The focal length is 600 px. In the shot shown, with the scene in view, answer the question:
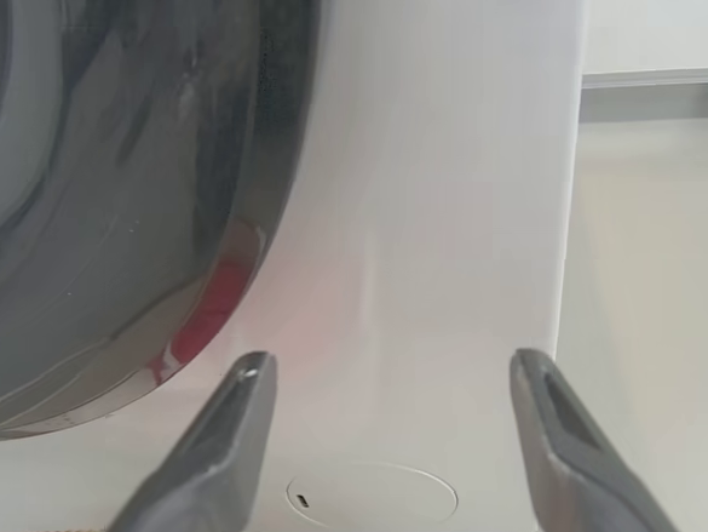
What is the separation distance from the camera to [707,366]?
0.531 meters

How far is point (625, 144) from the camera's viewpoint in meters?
0.880

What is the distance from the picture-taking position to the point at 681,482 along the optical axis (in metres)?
0.445

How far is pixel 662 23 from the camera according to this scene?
82.3 centimetres

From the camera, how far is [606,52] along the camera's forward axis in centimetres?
86.7
